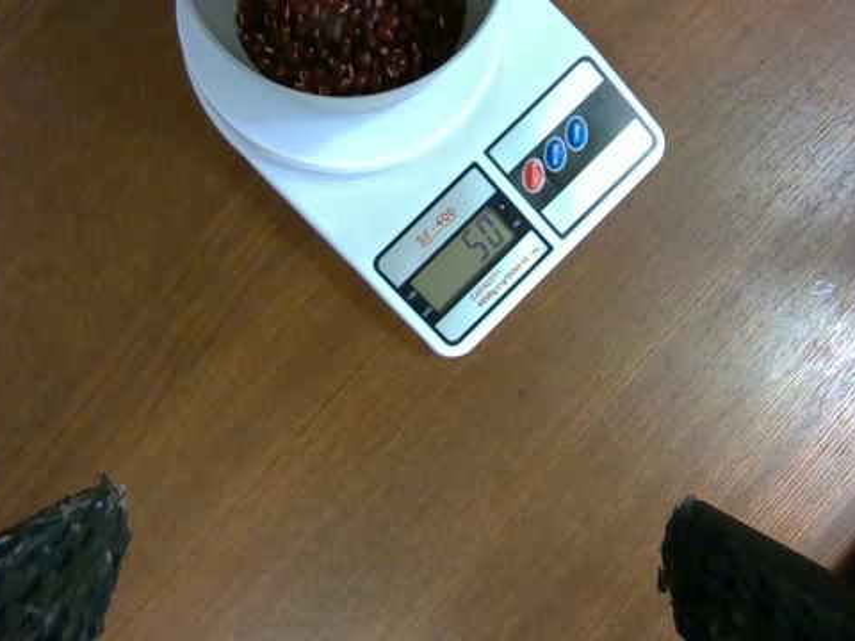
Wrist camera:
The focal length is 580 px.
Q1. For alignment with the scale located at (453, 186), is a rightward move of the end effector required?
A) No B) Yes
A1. B) Yes

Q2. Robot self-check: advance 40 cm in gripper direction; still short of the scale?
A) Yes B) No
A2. B) No

